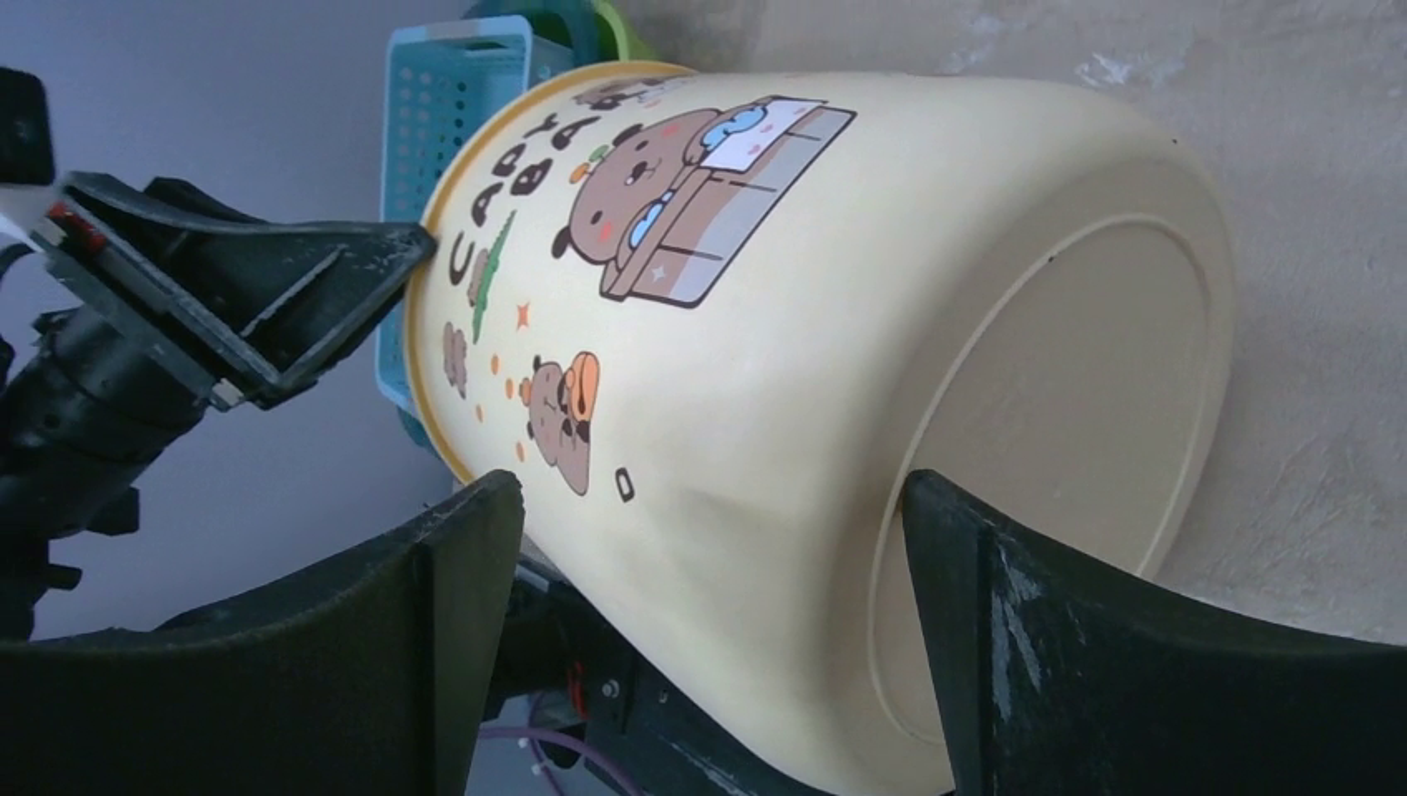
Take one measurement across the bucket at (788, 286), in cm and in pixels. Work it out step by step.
Physical size ≈ 17.9 cm
Edges: (586, 595), (1067, 86)
Size in the image = sqrt((1067 - 586)^2 + (595 - 86)^2) = 700 px
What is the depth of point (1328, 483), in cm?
26.5
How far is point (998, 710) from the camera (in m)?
0.10
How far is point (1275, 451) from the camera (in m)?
0.28
